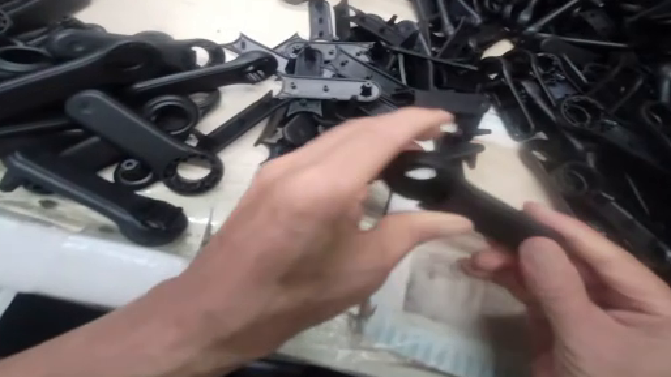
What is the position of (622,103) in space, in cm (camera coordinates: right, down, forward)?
(21.3, -7.9, 28.3)

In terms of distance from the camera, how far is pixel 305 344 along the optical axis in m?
0.248

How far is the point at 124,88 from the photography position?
223 millimetres

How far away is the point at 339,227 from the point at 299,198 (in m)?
0.022

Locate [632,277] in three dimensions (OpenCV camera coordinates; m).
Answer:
(0.128, 0.048, 0.196)

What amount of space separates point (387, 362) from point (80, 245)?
166 millimetres

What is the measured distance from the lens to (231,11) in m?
0.301

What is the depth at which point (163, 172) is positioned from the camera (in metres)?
0.235

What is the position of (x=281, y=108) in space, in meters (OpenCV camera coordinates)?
(-0.036, -0.068, 0.263)

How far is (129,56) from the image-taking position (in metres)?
0.214

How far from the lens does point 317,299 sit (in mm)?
160

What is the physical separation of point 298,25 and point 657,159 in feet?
0.960

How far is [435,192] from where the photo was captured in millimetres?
188

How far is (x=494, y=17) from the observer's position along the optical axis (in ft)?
1.096

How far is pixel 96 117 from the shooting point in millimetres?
211

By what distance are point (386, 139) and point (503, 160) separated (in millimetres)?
192
